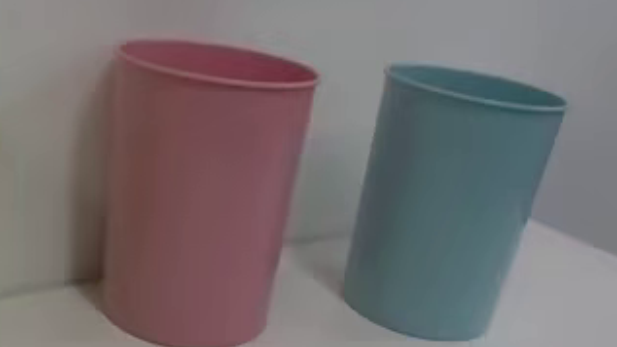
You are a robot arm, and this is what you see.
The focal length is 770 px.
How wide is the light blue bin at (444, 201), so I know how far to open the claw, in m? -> Approximately 0.14 metres
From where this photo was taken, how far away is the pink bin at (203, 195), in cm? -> Approximately 56 centimetres
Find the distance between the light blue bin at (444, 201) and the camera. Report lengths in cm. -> Approximately 65 centimetres
